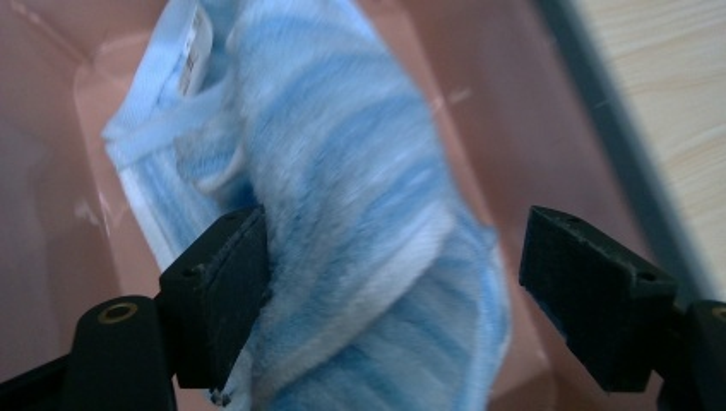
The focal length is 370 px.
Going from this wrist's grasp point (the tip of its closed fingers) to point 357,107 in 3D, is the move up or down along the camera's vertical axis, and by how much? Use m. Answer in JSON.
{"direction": "up", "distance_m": 0.038}

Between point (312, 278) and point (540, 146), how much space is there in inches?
4.79

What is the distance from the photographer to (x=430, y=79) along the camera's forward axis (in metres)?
0.202

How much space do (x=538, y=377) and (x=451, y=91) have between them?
150mm

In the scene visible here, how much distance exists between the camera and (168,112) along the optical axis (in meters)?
0.181

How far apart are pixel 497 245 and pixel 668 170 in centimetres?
11.5

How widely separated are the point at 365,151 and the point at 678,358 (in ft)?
0.273

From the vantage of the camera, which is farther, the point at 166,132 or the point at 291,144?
the point at 166,132

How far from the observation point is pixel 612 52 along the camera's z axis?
221 mm

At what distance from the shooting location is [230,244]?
0.077 meters

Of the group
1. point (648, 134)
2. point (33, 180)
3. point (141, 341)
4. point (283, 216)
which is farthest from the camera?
point (648, 134)

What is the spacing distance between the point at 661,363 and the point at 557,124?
10.8 centimetres

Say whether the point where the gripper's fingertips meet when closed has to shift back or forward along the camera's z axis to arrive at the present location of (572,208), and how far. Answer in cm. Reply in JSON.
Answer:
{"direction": "forward", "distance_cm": 4.4}

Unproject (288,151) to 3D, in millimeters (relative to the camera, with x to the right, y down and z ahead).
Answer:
(-22, -16, 112)

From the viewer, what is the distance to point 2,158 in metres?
0.132

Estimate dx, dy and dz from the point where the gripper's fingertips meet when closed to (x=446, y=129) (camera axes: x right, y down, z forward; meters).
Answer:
(0.034, -0.048, 0.084)

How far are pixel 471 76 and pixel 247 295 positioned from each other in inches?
6.03

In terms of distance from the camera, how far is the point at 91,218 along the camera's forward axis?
6.55 inches

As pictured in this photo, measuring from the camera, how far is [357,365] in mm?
88

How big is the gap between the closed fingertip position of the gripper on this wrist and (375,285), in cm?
2.9

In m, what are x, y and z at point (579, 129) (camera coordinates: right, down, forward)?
(0.083, -0.030, 0.142)

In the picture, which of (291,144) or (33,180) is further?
(33,180)

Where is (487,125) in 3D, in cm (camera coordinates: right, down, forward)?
(6.1, -3.9, 18.3)

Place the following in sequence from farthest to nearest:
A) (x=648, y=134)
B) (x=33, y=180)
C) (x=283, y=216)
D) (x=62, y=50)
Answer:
(x=648, y=134), (x=62, y=50), (x=33, y=180), (x=283, y=216)

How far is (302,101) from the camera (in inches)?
4.56

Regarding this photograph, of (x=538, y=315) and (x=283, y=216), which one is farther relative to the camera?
(x=538, y=315)

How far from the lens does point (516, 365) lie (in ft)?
0.590
